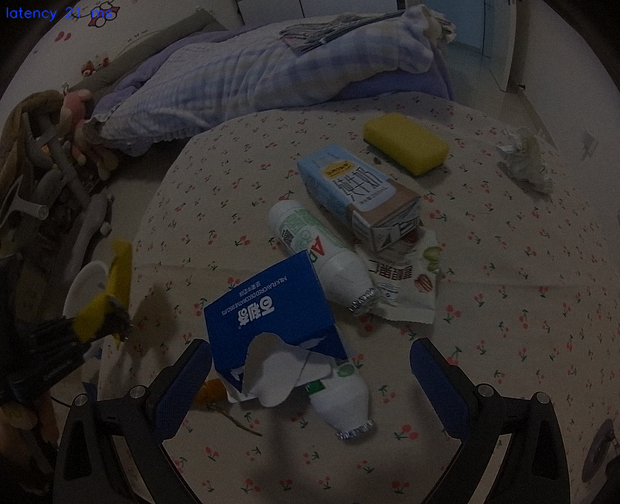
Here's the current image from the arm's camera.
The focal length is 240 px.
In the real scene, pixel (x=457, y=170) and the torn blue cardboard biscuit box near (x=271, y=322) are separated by 26.2 centimeters, point to point.
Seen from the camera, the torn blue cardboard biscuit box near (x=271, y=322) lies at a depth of 12.8 centimeters.
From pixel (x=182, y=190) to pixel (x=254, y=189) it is 12.8 centimeters.
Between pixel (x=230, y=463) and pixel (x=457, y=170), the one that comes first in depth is pixel (x=230, y=463).
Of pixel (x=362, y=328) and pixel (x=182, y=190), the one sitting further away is pixel (x=182, y=190).
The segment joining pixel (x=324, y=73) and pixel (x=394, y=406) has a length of 40.4 centimeters.
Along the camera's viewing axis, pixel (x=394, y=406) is 14.4 centimeters out.
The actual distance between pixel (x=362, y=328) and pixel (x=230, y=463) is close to 15.7 centimeters.
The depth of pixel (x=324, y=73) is 25.7 centimeters.
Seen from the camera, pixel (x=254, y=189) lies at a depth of 25.8 centimeters.
